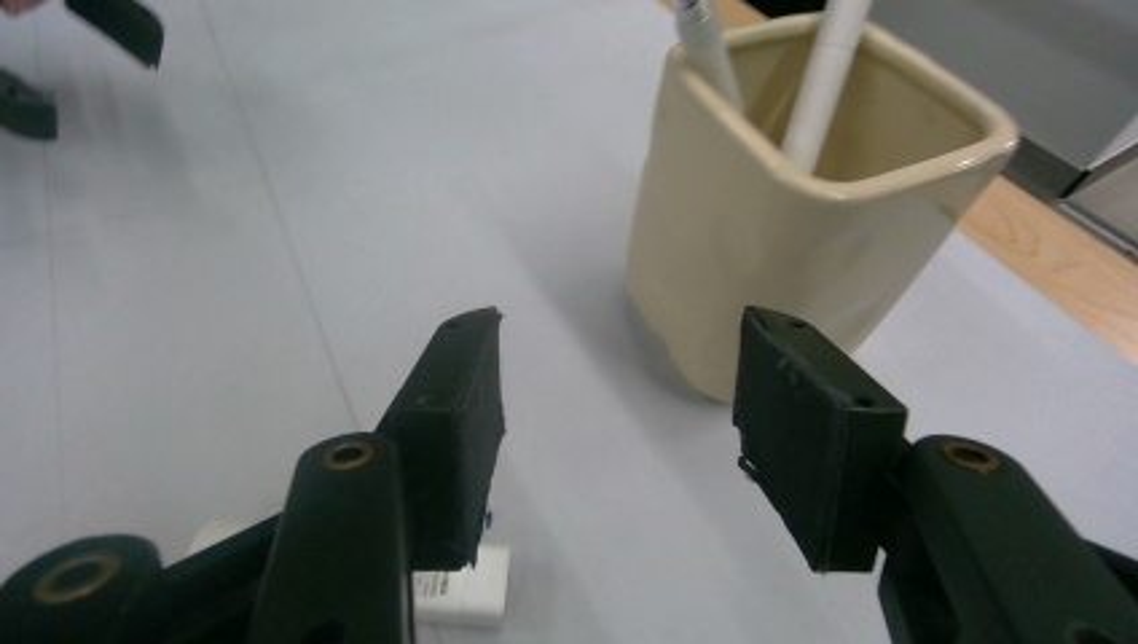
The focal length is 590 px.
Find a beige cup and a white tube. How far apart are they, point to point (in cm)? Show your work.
Beige cup: at (755, 234), depth ≈ 15.8 cm
White tube: at (838, 33), depth ≈ 18.3 cm
Offset in the image plane ≈ 7.6 cm
Depth offset = 18.3 − 15.8 = 2.5 cm
Straight-line distance = √(offset in the image plane² + depth offset²) = √(7.6² + 2.5²) = 8.0 cm
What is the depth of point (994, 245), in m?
0.320
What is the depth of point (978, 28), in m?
1.364
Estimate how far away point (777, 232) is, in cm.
15.2
